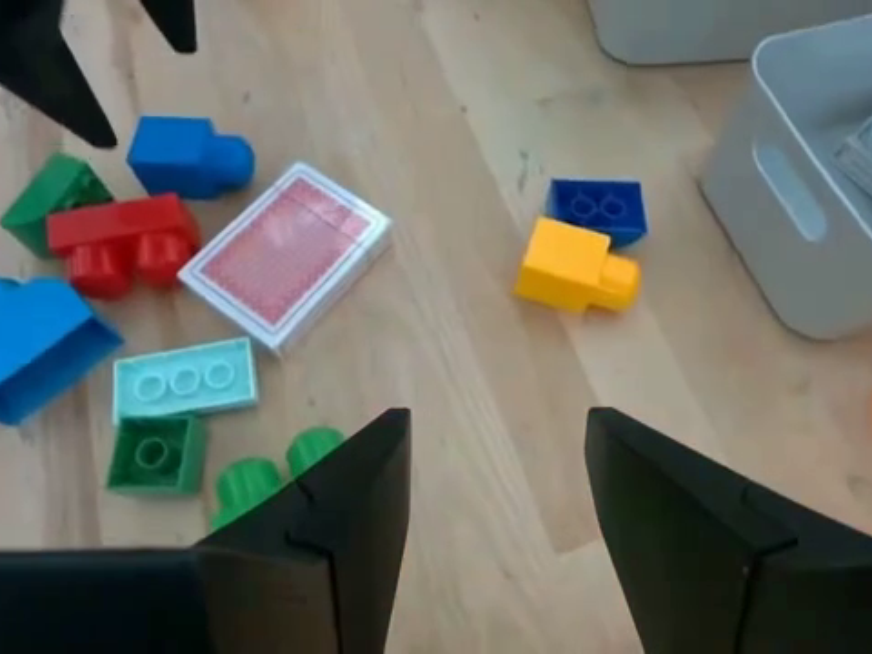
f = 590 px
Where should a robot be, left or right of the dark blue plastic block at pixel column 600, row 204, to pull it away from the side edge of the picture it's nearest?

left

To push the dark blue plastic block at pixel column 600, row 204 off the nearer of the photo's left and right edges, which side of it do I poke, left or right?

left

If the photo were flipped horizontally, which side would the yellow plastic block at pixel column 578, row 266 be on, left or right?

left

